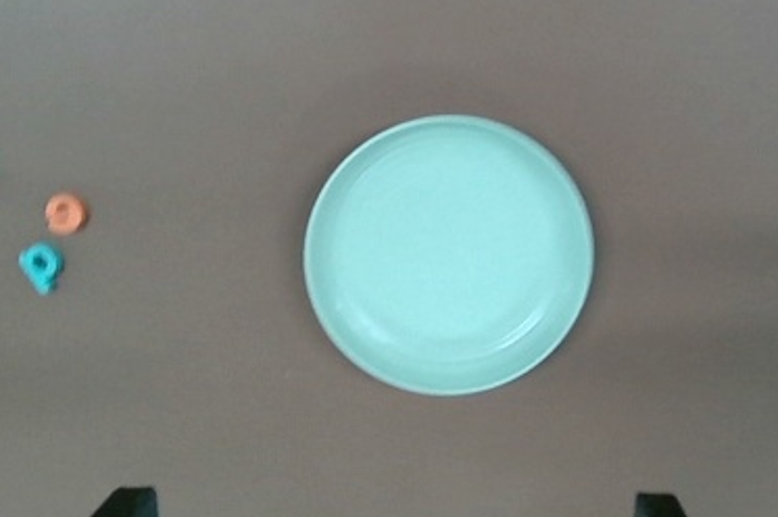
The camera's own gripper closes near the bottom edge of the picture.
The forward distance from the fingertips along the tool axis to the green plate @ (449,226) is 412 mm.
